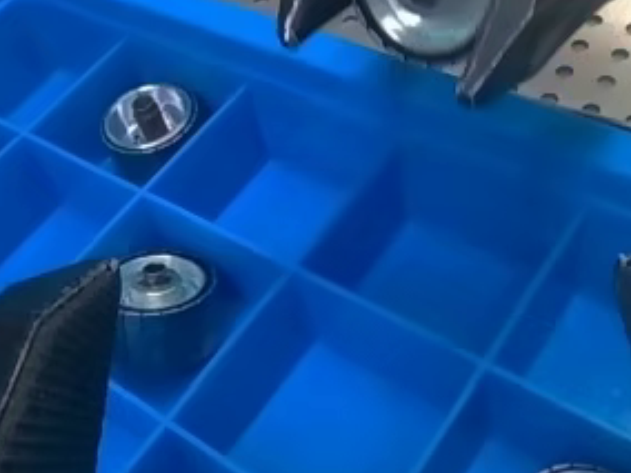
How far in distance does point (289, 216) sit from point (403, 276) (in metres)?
0.04

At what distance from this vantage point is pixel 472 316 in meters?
0.24

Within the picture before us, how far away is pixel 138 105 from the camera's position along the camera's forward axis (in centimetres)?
28.8

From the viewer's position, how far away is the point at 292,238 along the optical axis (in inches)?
10.58

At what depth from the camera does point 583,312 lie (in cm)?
23.5

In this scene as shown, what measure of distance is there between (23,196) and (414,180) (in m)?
0.13

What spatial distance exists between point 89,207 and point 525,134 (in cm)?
13.8

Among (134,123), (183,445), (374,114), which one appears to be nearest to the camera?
(183,445)

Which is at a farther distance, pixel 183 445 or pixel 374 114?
pixel 374 114

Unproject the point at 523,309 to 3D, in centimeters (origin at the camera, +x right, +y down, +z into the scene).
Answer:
(5.0, 1.8, 21.2)

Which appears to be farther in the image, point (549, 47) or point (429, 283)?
point (429, 283)

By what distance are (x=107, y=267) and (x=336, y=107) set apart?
166mm

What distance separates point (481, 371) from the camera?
0.667 ft

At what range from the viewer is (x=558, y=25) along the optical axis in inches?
6.60

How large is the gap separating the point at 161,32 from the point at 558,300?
0.15 meters

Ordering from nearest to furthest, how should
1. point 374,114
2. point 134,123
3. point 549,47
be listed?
point 549,47, point 374,114, point 134,123

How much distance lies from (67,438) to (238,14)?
209 mm

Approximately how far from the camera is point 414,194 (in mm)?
256

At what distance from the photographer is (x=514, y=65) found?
16.5 centimetres

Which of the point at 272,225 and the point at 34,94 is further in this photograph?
the point at 34,94

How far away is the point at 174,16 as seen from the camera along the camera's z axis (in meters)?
0.28

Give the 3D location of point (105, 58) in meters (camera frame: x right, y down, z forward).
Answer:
(-0.073, -0.061, 0.297)

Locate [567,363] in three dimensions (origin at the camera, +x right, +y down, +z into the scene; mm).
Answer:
(64, 33, 226)
